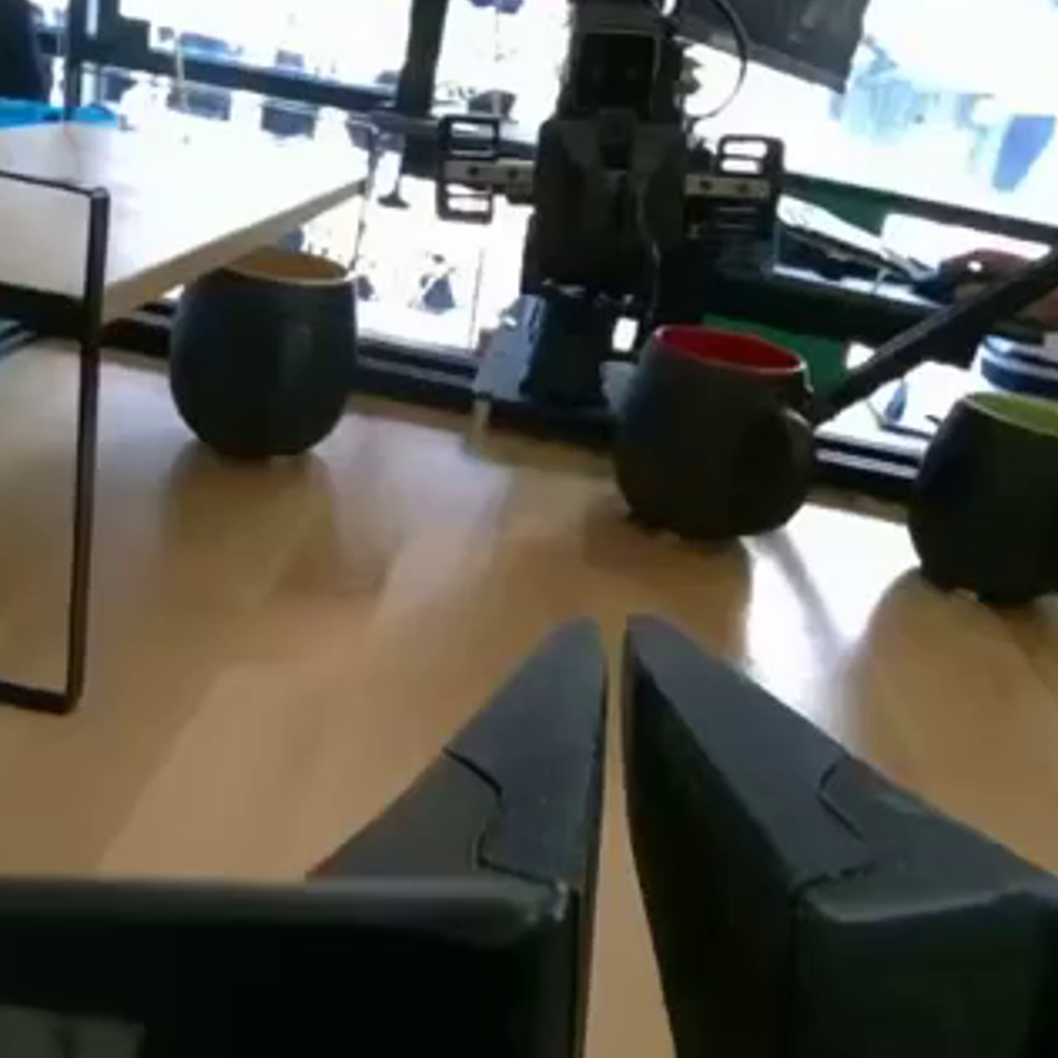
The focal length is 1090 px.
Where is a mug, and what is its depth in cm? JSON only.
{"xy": [711, 457], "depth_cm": 59.8}
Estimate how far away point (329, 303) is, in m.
0.584
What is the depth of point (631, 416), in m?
0.625
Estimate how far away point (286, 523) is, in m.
0.556
